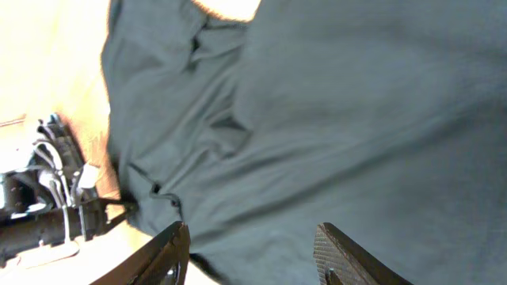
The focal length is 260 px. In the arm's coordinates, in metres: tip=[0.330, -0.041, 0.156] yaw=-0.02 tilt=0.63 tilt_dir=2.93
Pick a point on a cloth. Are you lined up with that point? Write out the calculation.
Cloth: pixel (333, 119)
Spot straight below the gripper: (363, 134)
Error right in the image: about -0.028 m
Error up in the image: about 0.008 m
Image right, in the arm's axes = (cos(yaw), sin(yaw)) = (cos(-0.02), sin(-0.02)) = (1.000, -0.020)
Image up, in the arm's axes = (-sin(yaw), cos(yaw)) = (0.020, 1.000)
Move = error right * image right + error up * image up = -0.028 * (1.000, -0.020) + 0.008 * (0.020, 1.000) = (-0.028, 0.009) m
Target = tip + move = (0.330, -0.041) + (-0.028, 0.009) = (0.302, -0.032) m
Distance to move = sqrt((-0.028)^2 + 0.009^2) = 0.029 m
Lined up (within 0.02 m)? 0.029 >= 0.02, so no
